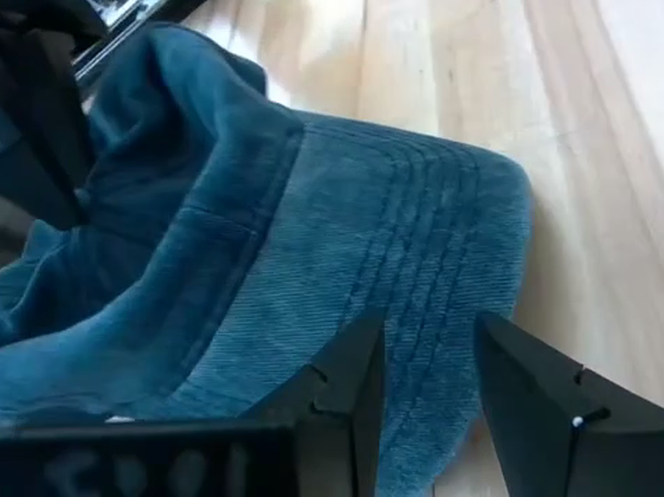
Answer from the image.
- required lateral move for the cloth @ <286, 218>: Left
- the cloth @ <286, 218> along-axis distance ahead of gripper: 4.5 centimeters
